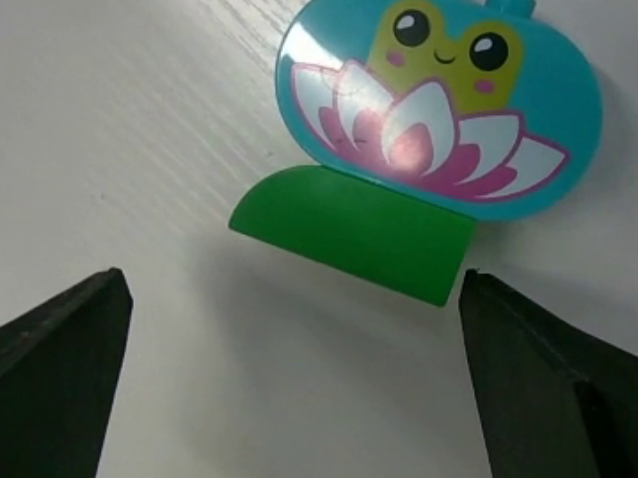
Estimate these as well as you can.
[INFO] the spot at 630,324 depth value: 16.1 cm.
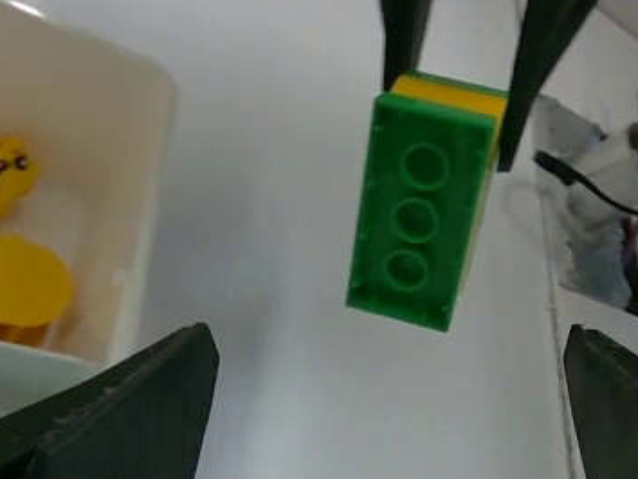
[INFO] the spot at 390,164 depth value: 18.7 cm.
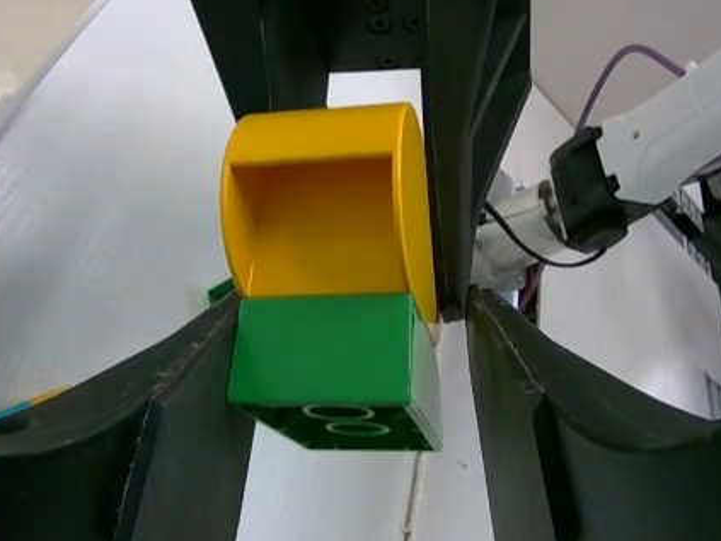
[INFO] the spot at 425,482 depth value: 48.0 cm.
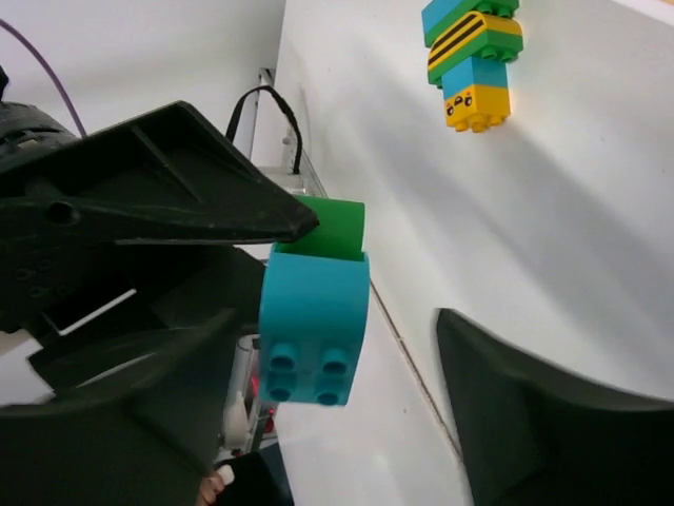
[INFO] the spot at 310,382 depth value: 13.3 cm.
